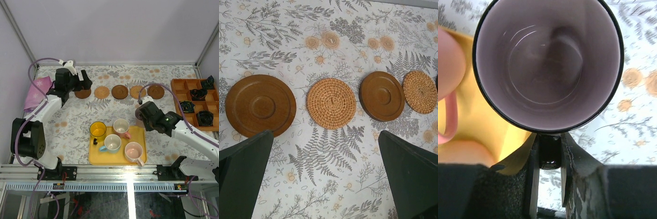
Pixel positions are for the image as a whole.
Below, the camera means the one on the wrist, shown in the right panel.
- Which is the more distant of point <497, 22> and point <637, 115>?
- The more distant is point <637, 115>.
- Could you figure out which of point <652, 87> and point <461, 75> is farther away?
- Point <652, 87> is the more distant one.
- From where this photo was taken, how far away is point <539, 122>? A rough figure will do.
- It's about 12 centimetres away.
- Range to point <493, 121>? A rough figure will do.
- Roughly 25 centimetres.
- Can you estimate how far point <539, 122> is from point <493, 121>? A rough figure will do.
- About 14 centimetres, straight-line.
